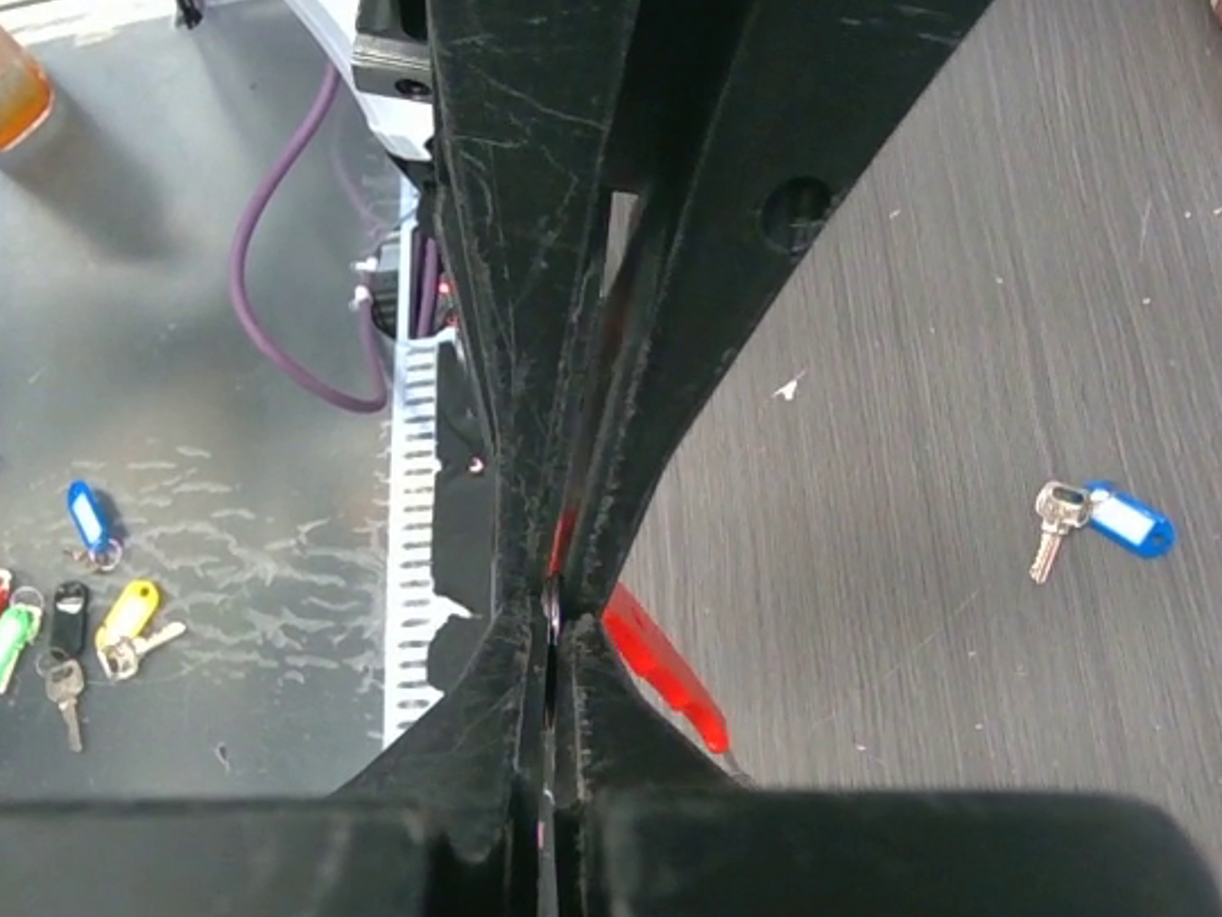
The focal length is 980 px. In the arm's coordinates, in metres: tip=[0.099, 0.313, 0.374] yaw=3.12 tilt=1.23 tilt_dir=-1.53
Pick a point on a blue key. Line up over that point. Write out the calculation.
Blue key: pixel (1128, 521)
Where the gripper would land: (697, 790)
Error right in the image ≈ 0.214 m
Error up in the image ≈ 0.120 m
Image right, in the arm's axes = (cos(yaw), sin(yaw)) = (cos(3.12), sin(3.12)) = (-1.000, 0.022)
Image up, in the arm's axes = (-sin(yaw), cos(yaw)) = (-0.022, -1.000)
Move = error right * image right + error up * image up = 0.214 * (-1.000, 0.022) + 0.120 * (-0.022, -1.000) = (-0.217, -0.115) m
New position = tip + move = (0.099, 0.313) + (-0.217, -0.115) = (-0.118, 0.198) m
Distance to move = sqrt((-0.217)^2 + (-0.115)^2) = 0.246 m
Lined up before moving (within 0.02 m)? 0.246 >= 0.02, so no
